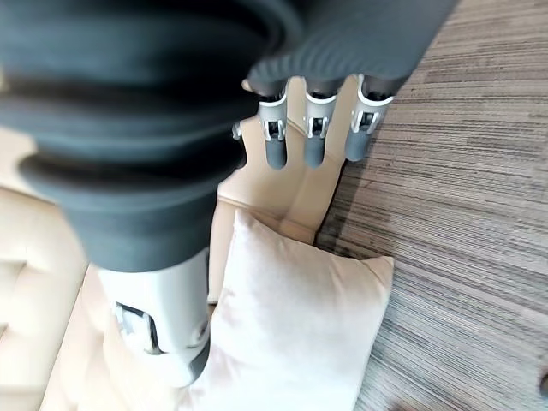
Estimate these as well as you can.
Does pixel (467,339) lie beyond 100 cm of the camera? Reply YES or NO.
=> NO
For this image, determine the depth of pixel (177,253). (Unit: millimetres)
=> roughly 63 mm
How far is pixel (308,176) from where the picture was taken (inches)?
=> roughly 24.2 in
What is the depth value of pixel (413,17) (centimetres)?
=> roughly 6.4 cm
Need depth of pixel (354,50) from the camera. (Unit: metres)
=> roughly 0.071 m
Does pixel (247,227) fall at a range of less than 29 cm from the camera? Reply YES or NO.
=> NO
